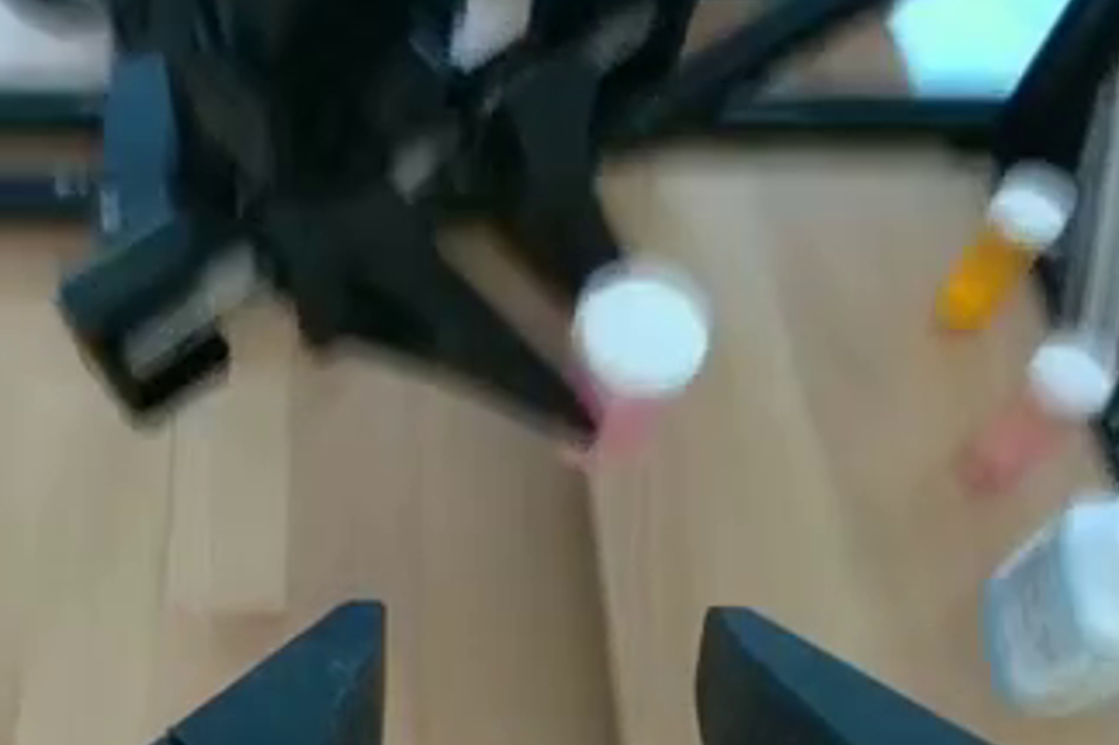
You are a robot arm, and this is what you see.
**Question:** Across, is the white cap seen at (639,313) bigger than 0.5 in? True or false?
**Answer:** True

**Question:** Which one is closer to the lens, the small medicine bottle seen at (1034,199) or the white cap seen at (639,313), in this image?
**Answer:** The white cap

